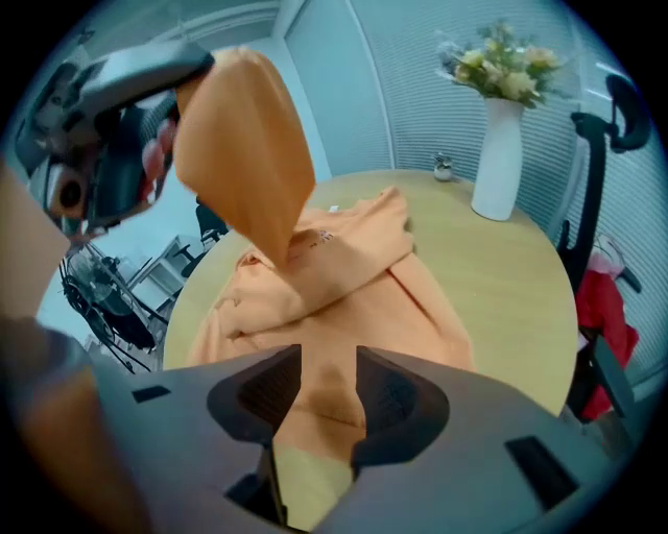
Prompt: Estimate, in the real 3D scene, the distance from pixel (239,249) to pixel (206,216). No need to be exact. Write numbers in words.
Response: one hundred sixty-five centimetres

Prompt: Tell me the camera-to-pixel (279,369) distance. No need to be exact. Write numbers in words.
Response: eight centimetres

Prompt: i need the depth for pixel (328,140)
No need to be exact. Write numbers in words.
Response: one hundred fifty-four centimetres

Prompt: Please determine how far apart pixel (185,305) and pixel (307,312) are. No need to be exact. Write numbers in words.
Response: thirty-seven centimetres

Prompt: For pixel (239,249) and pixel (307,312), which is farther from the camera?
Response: pixel (239,249)

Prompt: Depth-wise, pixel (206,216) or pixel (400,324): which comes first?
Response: pixel (400,324)

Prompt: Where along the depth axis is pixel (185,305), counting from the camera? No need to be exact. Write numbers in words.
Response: thirty-two centimetres

